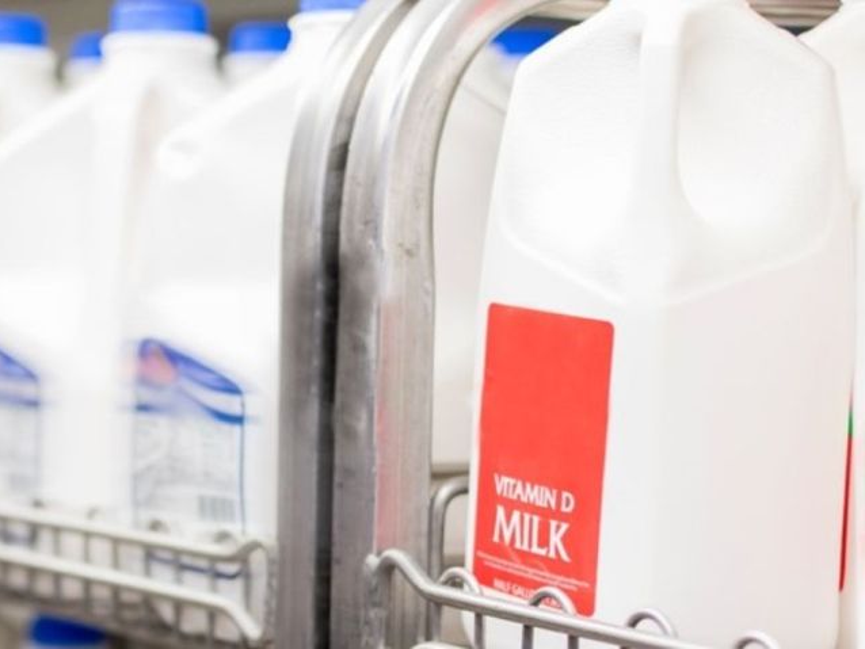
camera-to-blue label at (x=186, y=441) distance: 0.910m
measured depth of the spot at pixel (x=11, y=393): 0.994m
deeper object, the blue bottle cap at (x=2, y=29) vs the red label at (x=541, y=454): The blue bottle cap
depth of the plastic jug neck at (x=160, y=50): 0.974m
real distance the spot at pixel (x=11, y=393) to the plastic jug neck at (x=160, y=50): 0.153m
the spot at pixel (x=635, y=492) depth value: 0.758m
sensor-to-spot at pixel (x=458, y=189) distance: 0.872m
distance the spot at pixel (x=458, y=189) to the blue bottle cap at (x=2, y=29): 0.263m
